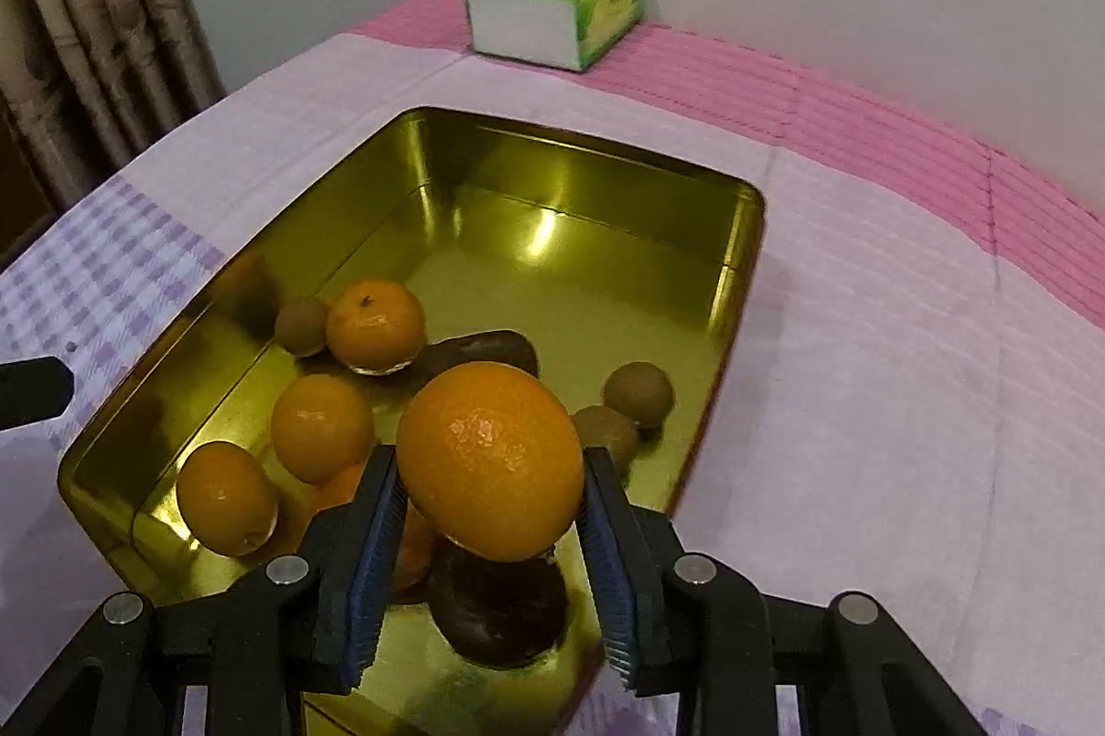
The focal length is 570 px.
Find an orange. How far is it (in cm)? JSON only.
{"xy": [489, 455], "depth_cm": 9.9}
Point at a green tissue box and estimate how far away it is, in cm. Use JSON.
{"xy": [561, 5], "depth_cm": 33.9}
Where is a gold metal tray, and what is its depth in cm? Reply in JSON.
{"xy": [601, 249], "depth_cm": 25.0}
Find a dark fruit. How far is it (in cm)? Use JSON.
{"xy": [499, 612], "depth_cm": 13.3}
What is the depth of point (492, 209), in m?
0.27
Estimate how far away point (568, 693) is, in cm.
13.7
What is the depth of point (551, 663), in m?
0.14
